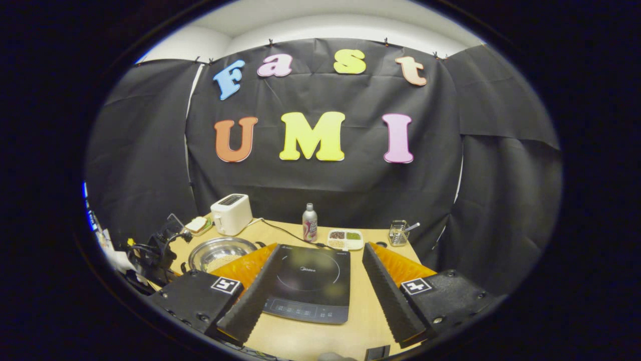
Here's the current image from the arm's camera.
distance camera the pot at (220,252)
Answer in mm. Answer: About 461 mm
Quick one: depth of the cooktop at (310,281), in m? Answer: About 0.385 m
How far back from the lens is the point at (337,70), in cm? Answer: About 75.2 cm
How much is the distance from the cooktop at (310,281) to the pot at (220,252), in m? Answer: About 0.351 m
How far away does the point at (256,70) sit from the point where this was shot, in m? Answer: About 0.769 m
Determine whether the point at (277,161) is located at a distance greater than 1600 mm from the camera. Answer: No
